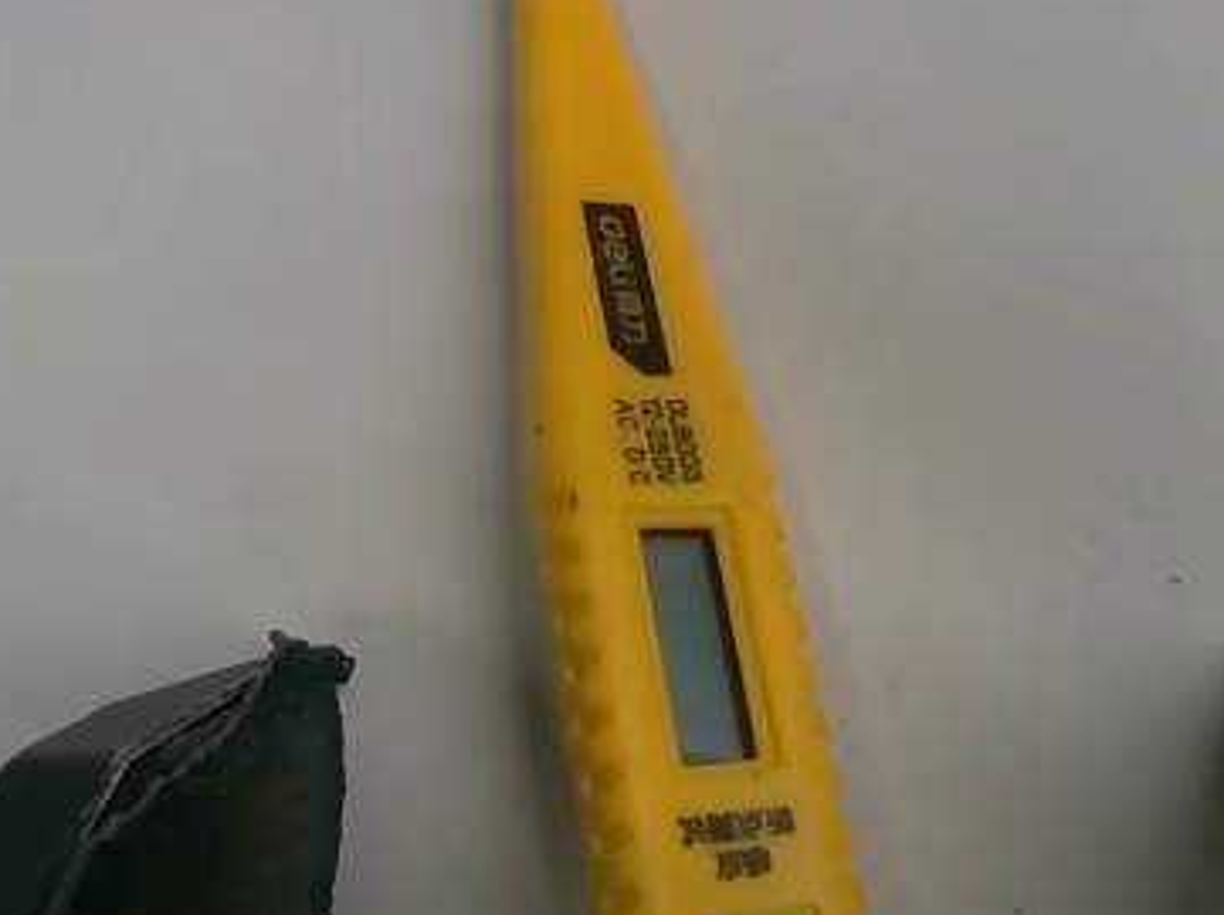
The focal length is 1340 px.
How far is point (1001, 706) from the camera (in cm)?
9.7
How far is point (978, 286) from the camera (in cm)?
10.6
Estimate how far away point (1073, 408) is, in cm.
10.5
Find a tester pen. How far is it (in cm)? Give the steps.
Location: (676, 604)
Opposite edges: (555, 614), (788, 567)
Apparent size = sqrt((788 - 555)^2 + (614 - 567)^2) = 238 px
Actual size: about 1.7 cm
Depth = focal length * actual size / apparent size = 1340 * 1.7 / 238 = 9.6 cm
